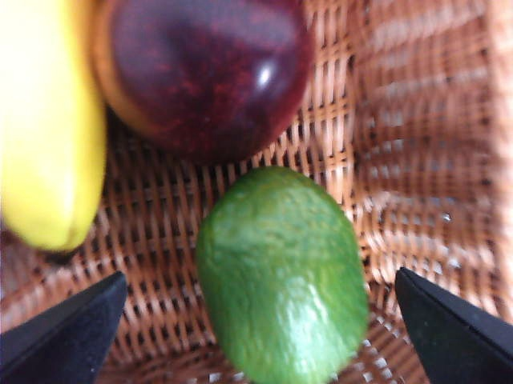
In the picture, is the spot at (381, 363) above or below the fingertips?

below

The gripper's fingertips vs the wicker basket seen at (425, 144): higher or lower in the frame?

lower

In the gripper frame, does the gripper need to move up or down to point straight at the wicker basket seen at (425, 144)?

up

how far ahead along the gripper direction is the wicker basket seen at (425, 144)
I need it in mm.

35 millimetres

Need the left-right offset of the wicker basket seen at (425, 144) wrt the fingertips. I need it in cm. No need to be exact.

right 6 centimetres

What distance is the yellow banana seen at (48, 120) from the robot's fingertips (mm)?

82 millimetres

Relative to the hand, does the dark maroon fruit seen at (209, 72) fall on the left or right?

left

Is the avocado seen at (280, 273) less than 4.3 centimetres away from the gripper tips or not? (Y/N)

Y

